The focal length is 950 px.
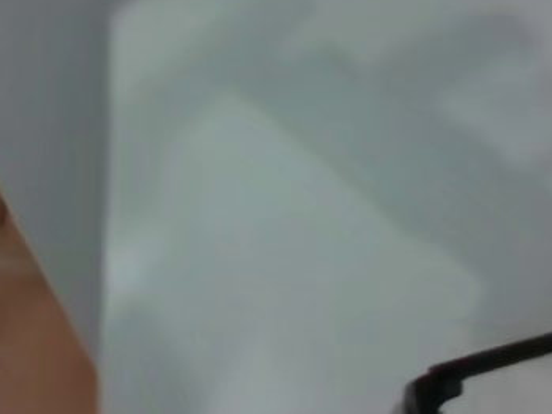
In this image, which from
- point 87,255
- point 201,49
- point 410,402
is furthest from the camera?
point 87,255

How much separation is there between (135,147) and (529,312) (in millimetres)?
245

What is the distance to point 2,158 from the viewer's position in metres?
0.82

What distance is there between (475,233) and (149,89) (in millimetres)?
239

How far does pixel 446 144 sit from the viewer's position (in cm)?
50.0

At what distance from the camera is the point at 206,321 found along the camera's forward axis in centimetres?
43.5

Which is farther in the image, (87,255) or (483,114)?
(87,255)

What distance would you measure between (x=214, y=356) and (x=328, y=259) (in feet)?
0.24

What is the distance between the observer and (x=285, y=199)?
19.24 inches

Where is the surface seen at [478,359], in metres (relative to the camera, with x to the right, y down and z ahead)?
(0.081, 0.061, 0.392)

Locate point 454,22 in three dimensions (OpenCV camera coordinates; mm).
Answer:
(107, -111, 585)

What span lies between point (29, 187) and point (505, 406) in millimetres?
565

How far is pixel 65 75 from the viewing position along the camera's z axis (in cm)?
76.7

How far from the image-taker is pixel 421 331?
40.9 cm

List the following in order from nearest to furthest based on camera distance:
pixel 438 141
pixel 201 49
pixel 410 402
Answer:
pixel 410 402 → pixel 438 141 → pixel 201 49

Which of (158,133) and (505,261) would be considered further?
(158,133)

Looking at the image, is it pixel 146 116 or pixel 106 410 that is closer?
pixel 106 410

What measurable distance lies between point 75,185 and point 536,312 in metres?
0.53

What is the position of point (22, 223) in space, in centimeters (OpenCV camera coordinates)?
(-23.2, 1.5, 86.9)

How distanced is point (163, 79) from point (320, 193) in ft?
0.53

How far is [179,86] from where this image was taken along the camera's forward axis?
0.59 m

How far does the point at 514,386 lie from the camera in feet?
1.25

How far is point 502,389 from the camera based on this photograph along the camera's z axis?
1.246ft
